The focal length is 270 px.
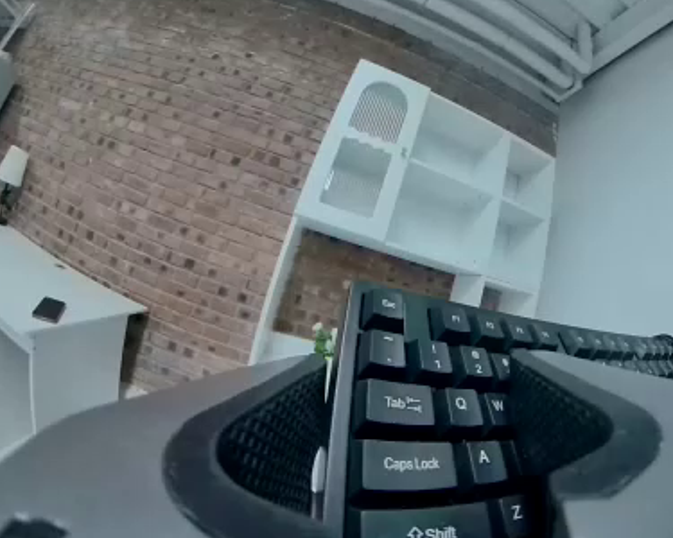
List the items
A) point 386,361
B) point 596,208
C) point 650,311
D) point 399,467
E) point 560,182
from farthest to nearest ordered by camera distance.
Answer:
point 560,182, point 596,208, point 650,311, point 386,361, point 399,467

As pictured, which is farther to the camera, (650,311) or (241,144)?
(241,144)

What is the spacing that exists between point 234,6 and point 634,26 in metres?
2.222

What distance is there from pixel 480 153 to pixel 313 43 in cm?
104.8

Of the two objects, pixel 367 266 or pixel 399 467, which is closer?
pixel 399 467

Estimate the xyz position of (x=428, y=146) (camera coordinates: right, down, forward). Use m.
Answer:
(0.406, -0.569, 1.110)

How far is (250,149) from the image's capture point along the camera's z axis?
1.139 meters

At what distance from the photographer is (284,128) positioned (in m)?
1.145

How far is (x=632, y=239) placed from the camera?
2.305 feet

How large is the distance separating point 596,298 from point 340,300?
3.808ft

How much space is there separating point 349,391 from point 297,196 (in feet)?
3.676

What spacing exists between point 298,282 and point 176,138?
0.845 m

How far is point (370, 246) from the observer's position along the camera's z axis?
104.8cm

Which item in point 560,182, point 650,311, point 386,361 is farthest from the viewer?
point 560,182

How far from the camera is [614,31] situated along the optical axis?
59.1 cm

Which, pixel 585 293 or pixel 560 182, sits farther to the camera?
pixel 560 182

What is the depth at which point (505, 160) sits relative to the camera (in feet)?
2.943

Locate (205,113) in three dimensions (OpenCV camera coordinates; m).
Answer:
(-0.638, -0.671, 1.120)

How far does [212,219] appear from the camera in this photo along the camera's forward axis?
113.8 centimetres

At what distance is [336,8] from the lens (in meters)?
1.140

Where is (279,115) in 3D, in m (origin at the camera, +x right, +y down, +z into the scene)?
(-0.294, -0.682, 1.141)

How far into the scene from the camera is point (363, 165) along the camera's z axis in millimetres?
884

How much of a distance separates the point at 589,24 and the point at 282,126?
190.7 centimetres
